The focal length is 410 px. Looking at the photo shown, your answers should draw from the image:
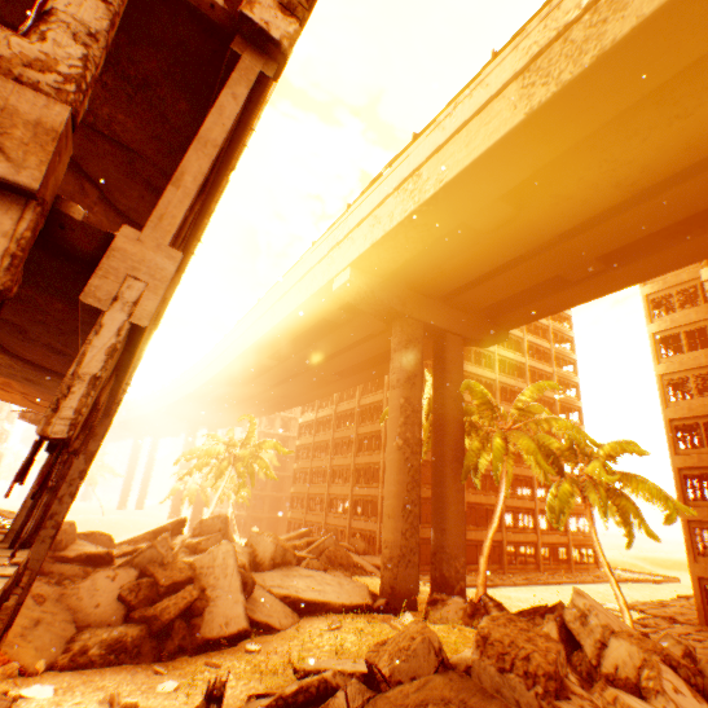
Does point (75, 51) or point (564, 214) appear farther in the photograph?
point (564, 214)

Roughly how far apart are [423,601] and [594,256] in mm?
17457

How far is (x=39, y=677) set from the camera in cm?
881

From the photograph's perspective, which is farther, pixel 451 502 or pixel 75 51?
pixel 451 502

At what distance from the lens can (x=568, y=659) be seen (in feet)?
32.1

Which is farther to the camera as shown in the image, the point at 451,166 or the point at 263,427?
the point at 263,427

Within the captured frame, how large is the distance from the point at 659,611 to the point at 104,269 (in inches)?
1367

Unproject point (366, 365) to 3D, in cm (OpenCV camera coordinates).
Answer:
(112, 104, 3523)

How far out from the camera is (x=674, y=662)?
7.87 meters

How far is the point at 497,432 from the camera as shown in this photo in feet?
66.2

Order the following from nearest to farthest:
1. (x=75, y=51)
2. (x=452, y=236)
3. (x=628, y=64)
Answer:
(x=75, y=51) < (x=628, y=64) < (x=452, y=236)

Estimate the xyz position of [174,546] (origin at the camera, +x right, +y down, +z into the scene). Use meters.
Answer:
(-8.41, 9.06, 19.33)

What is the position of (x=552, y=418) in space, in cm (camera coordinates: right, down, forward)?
(993, 327, 2066)

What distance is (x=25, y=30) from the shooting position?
2836 mm

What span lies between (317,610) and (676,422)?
24798 mm

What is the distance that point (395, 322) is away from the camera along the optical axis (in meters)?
21.9

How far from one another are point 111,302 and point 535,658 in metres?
7.00

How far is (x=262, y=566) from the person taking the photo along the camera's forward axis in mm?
17909

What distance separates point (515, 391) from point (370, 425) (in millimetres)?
15866

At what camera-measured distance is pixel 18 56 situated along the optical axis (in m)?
2.70

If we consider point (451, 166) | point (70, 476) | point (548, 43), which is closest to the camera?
point (70, 476)

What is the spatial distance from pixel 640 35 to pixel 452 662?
14.3 metres

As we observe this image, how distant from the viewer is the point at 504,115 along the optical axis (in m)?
12.7
